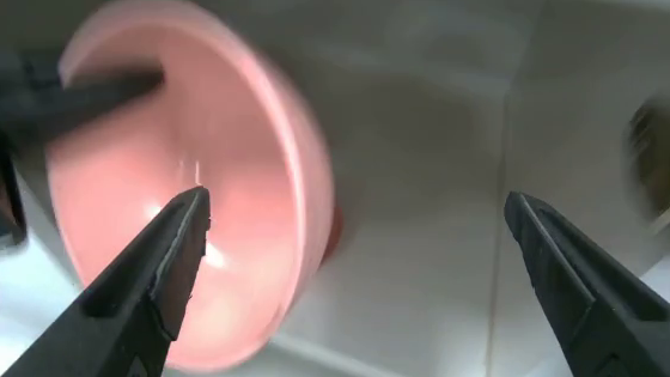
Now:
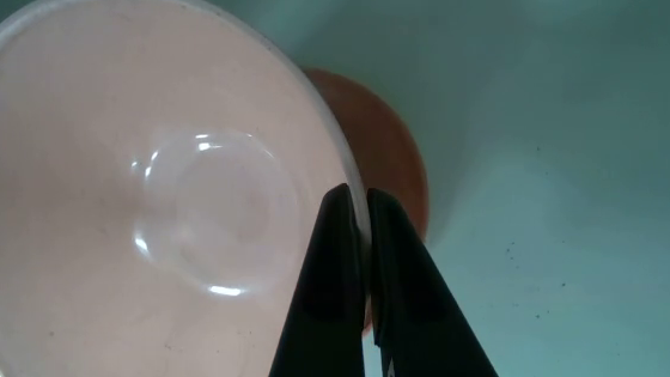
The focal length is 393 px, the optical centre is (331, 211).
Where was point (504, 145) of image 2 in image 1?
[382, 217]
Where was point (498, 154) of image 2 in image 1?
[379, 220]
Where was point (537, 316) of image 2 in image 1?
[386, 285]
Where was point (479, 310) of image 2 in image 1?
[361, 280]
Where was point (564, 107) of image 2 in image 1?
[410, 205]
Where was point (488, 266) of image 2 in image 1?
[368, 264]
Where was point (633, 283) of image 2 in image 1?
[427, 276]
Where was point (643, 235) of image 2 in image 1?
[435, 259]
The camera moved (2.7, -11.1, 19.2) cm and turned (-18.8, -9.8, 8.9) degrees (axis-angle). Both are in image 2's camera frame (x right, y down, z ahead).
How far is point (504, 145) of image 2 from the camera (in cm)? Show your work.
Same point in image 1: (382, 217)
Lens distortion: small
Corrected for the turn = (382, 217) rotated by (18.8, 9.8, -8.9) degrees = (447, 67)
Disparity in y = 67 - 145 = -78 px
Pixels from centre = 67 - 211 = -144 px
Depth = (focal length * move down - pixels from centre * move ahead) / disparity = (393 * (-11.1) - (-144) * 19.2) / (-78) = (-4362.3 - (-2764.8)) / (-78) = -1597.5 / (-78) = 20.5 cm
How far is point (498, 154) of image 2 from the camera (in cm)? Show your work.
Same point in image 1: (379, 220)
Lens distortion: small
Corrected for the turn = (379, 220) rotated by (18.8, 9.8, -8.9) degrees = (444, 71)
Disparity in y = 71 - 154 = -83 px
Pixels from centre = 71 - 211 = -140 px
Depth = (focal length * move down - pixels from centre * move ahead) / disparity = (393 * (-11.1) - (-140) * 19.2) / (-83) = (-4362.3 - (-2688)) / (-83) = -1674.3 / (-83) = 20.2 cm
